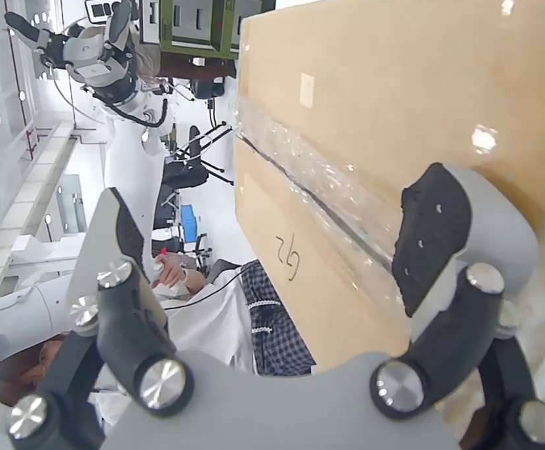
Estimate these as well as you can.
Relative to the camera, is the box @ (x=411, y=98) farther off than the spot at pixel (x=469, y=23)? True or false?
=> True.
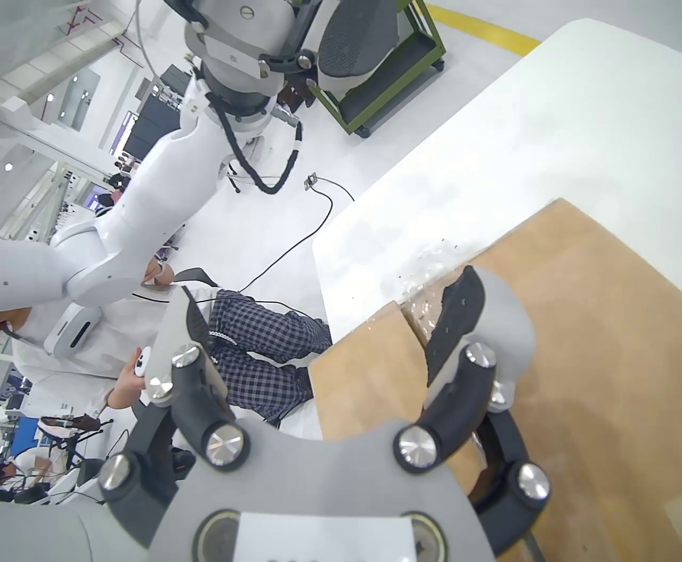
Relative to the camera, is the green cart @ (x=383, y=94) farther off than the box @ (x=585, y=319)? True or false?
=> True.
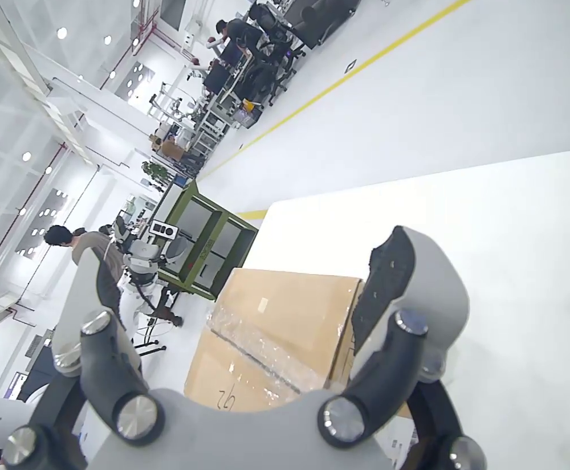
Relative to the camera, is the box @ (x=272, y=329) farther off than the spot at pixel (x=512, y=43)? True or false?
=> False.
